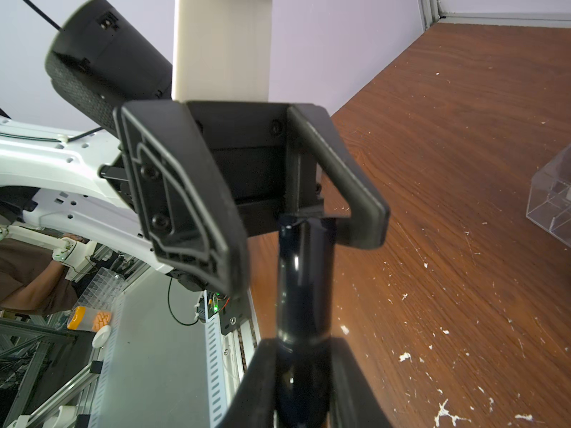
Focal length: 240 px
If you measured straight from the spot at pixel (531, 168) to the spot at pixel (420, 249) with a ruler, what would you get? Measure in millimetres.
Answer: Looks like 177 mm.
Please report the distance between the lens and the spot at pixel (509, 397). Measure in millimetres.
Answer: I'd say 225 mm.
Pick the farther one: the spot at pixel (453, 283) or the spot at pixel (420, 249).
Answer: The spot at pixel (420, 249), I'd say.
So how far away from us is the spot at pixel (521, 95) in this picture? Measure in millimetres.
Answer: It's about 384 mm away.
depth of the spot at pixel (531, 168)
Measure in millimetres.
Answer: It's roughly 319 mm from the lens.
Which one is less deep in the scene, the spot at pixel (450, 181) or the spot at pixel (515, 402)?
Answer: The spot at pixel (515, 402).
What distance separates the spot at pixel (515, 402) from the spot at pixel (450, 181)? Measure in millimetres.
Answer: Somewhere around 271 mm.
